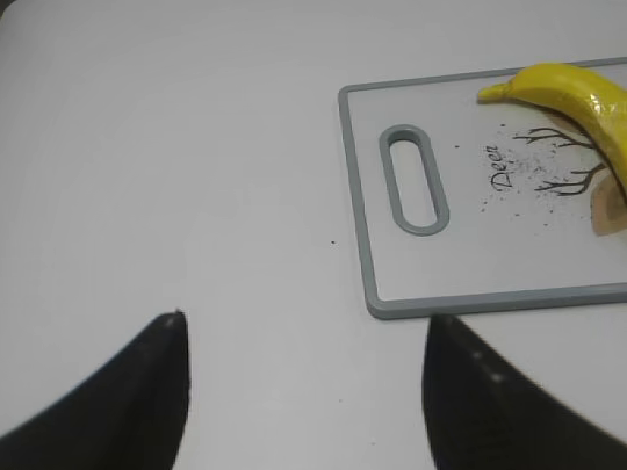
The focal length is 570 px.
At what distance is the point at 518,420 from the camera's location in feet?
0.27

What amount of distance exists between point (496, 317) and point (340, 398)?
0.11 metres

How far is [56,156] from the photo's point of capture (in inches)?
19.03

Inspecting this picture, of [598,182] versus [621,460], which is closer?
[621,460]

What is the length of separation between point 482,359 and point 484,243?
1.021 feet

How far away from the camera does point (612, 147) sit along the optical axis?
415mm

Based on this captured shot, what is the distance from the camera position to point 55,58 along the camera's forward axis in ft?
1.86

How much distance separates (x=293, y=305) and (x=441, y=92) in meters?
0.23

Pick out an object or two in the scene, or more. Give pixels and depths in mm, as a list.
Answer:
- board (368, 236): 409 mm

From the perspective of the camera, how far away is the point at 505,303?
0.37 metres

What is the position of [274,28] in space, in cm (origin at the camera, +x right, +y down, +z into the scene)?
(-4.0, -21.0, 57.0)

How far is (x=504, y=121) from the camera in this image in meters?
0.46

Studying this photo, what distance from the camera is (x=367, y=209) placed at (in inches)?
16.62

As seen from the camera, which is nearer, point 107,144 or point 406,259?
point 406,259

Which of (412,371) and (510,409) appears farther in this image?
(412,371)

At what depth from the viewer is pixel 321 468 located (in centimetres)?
32.5

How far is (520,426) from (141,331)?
13.13 inches

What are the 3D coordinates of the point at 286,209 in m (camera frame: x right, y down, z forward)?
(-0.021, -0.020, 0.433)
